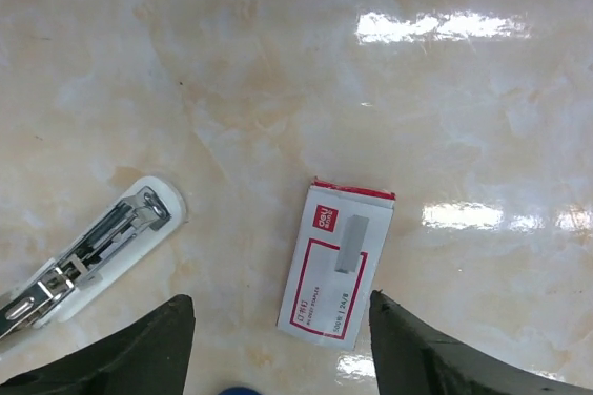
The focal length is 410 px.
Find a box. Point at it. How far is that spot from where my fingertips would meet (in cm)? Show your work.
Where the fingertips would meet: at (279, 304), depth ≈ 14.9 cm
Box: at (345, 225), depth ≈ 18.0 cm
Forward = object depth - fingertip depth = 18.0 - 14.9 = 3.1 cm
Right of the fingertips ≈ 2.9 cm
Down from the fingertips ≈ -3.1 cm
Total distance = √(forward² + right² + down²) = √(3.1² + 2.9² + (-3.1)²) = 5.3 cm
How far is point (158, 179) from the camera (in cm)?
19.6
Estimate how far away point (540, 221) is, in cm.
17.5
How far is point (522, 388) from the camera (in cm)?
6.5
